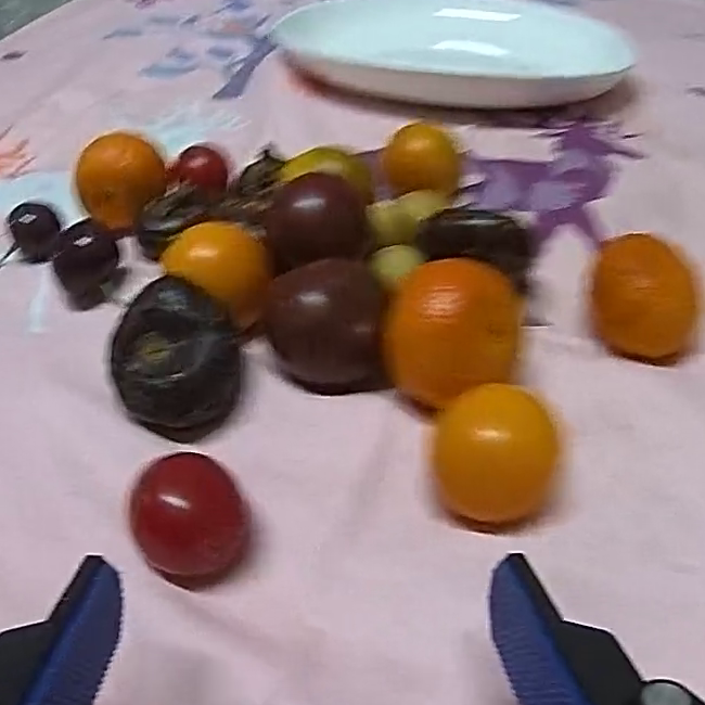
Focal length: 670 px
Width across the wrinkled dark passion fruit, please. 44 mm
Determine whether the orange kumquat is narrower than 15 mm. no
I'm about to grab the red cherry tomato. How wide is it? 29 mm
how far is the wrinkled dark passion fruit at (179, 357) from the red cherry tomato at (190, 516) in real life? 56 mm
